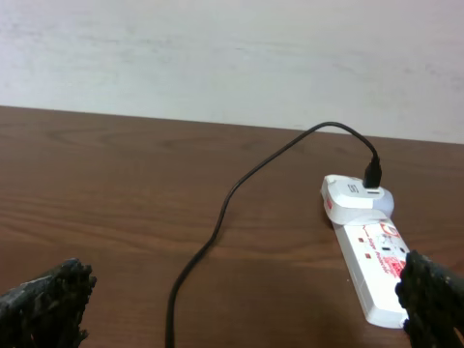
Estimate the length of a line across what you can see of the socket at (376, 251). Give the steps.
Physical span ≈ 15.5 cm
Edge pixels: (348, 176), (403, 324)
Apparent span = sqrt((403 - 348)^2 + (324 - 176)^2) = 158 px
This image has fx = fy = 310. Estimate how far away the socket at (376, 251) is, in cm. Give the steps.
Distance from the camera = focal length * physical span / apparent span = 310 * 15.5 / 158 = 30.4 cm
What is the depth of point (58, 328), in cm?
8.1
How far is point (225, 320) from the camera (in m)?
0.260
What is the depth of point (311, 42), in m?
0.537
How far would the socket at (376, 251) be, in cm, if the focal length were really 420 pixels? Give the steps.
Distance from the camera = focal length * physical span / apparent span = 420 * 15.5 / 158 = 41.2 cm
